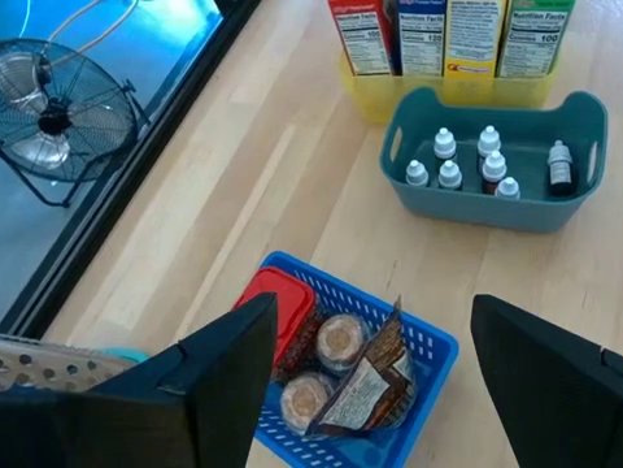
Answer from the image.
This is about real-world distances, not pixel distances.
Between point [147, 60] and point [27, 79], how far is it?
They're about 0.861 m apart.
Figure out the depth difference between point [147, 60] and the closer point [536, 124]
Around 1.939 m deeper.
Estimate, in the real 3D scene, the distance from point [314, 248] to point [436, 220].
I'd say 0.110 m.
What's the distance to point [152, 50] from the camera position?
Roughly 2.309 m.
